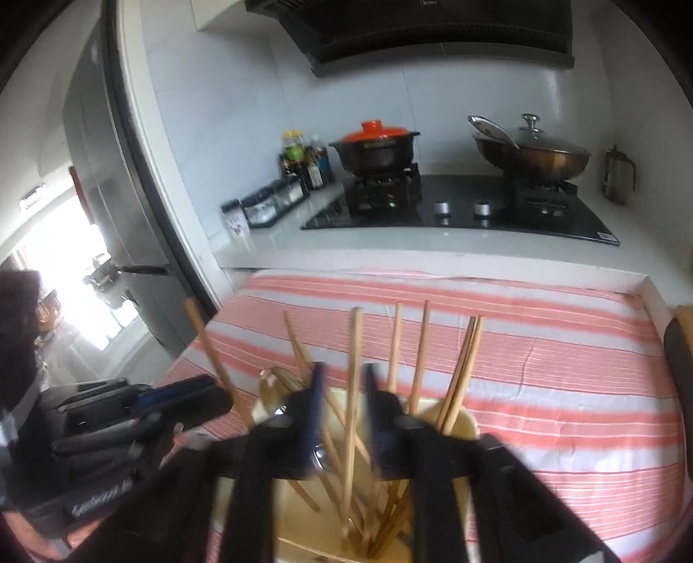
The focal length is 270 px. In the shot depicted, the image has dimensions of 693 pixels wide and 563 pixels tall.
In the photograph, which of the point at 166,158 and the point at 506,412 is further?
the point at 166,158

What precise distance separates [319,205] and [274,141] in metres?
0.347

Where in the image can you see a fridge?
(113, 182)

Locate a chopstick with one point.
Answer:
(353,389)

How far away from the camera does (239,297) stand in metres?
0.552

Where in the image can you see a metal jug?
(619,173)

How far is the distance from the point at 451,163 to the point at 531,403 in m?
0.825

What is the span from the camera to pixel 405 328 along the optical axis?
1.240ft

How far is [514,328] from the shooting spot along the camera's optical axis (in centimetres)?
32.2

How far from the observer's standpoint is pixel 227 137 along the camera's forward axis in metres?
0.638

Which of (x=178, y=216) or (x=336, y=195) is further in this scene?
(x=336, y=195)

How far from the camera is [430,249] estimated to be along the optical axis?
435 millimetres

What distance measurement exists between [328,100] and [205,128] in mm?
478

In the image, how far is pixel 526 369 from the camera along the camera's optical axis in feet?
0.875

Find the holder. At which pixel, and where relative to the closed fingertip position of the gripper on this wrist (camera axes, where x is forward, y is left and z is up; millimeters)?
[468, 426], offset (11, -78, -43)

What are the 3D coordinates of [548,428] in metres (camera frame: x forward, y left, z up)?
(0.200, -0.226, -0.141)

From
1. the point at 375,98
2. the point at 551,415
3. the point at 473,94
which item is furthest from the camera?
the point at 375,98

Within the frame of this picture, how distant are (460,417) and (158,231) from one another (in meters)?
0.820

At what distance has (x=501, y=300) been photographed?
36.7 centimetres

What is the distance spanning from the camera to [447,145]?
752 millimetres

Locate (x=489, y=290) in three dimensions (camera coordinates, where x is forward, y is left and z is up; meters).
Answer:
(0.390, -0.243, 0.015)
